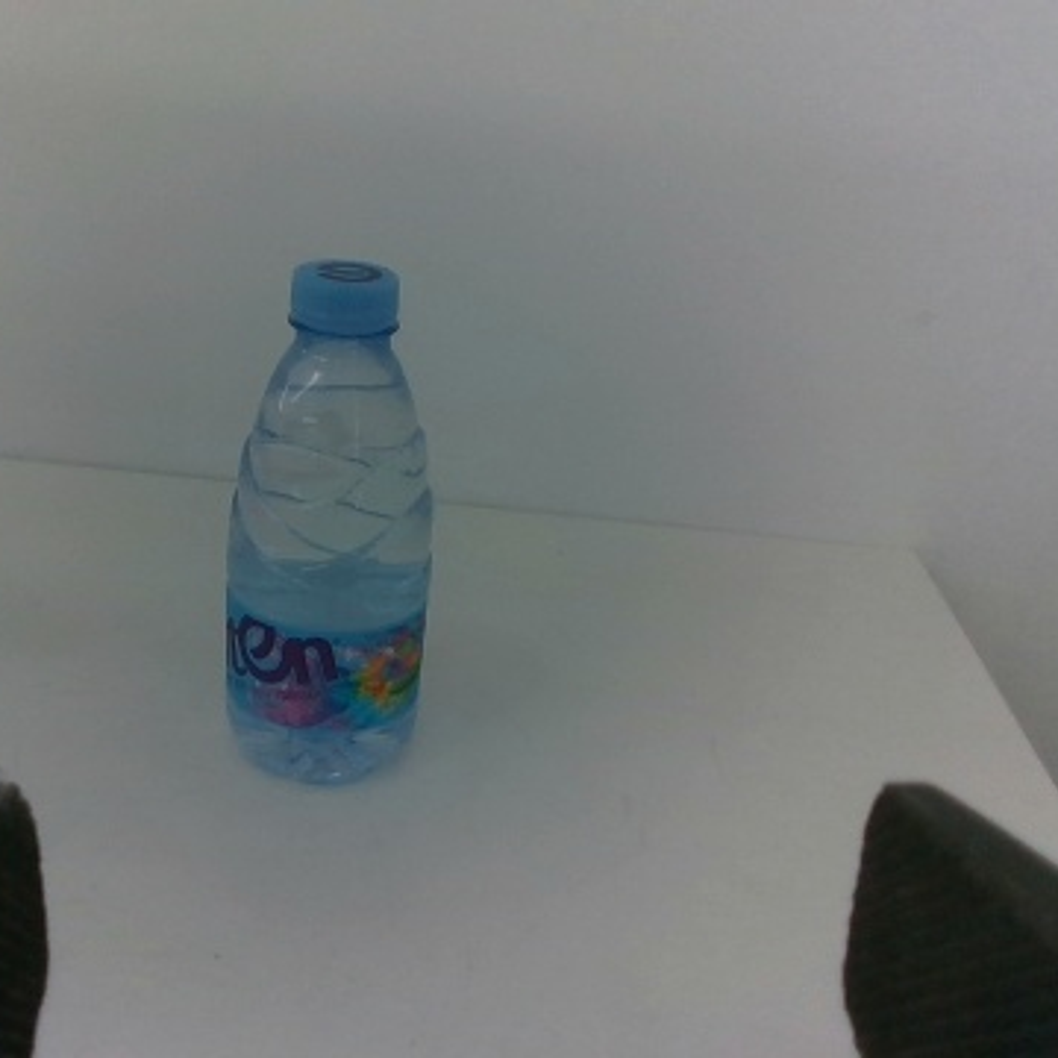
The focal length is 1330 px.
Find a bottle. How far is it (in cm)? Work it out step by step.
Location: (330, 512)
Edge pixels: (329, 263), (329, 783)
Size in the image = 783 − 263 = 520 px
Physical size ≈ 16.7 cm
Distance = focal length × physical size ÷ size in the image = 1330 × 16.7 ÷ 520 = 42.7 cm
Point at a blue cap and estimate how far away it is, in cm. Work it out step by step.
Location: (342, 304)
Edge pixels: (292, 298), (398, 298)
Size in the image = 398 − 292 = 106 px
Physical size ≈ 3.0 cm
Distance = focal length × physical size ÷ size in the image = 1330 × 3.0 ÷ 106 = 37.6 cm
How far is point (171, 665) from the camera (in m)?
0.504
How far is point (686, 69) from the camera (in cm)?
57.3
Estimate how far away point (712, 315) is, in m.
0.619
